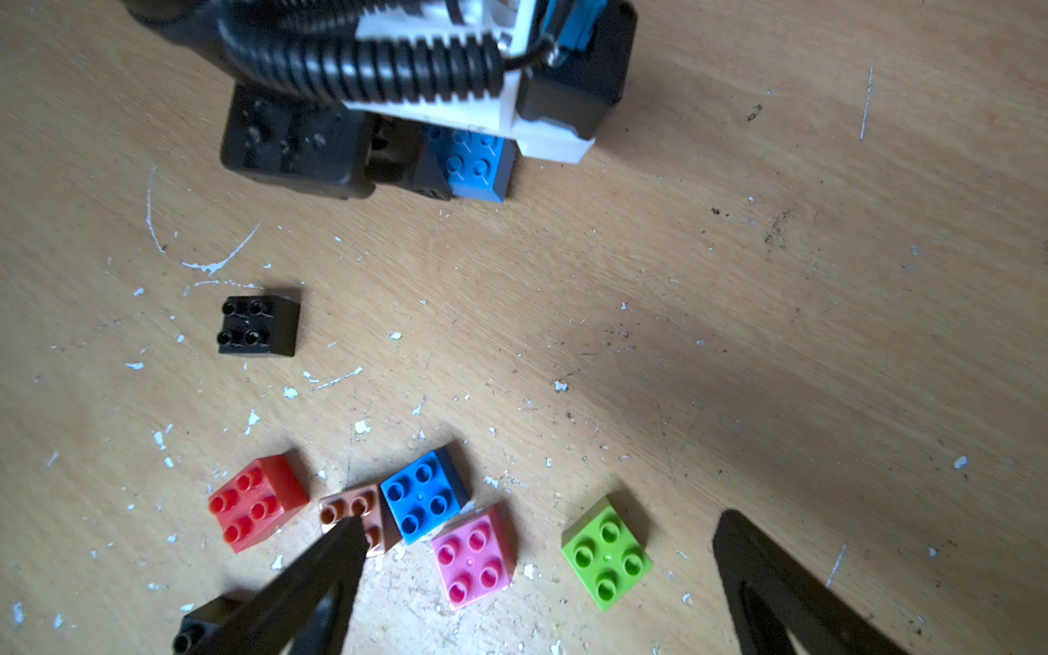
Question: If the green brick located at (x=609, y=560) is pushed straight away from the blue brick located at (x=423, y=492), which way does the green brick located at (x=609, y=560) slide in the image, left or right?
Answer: Right

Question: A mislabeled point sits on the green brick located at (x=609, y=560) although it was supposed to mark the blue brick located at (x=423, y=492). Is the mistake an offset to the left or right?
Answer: Right

